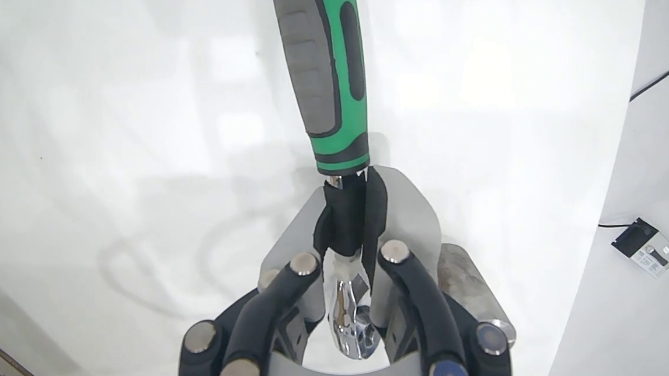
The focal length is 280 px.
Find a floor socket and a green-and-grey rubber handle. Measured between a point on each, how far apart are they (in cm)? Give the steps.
Floor socket: pixel (646, 251), depth ≈ 89.8 cm
Green-and-grey rubber handle: pixel (317, 42), depth ≈ 8.7 cm
Gap in the image plane ≈ 106.1 cm
Depth gap = 89.8 − 8.7 = 81.1 cm
Distance = √(gap in the image plane² + depth gap²) = √(106.1² + 81.1²) = 133.5 cm
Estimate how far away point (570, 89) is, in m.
0.126
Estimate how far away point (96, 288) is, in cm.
16.4
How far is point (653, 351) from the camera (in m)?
1.320
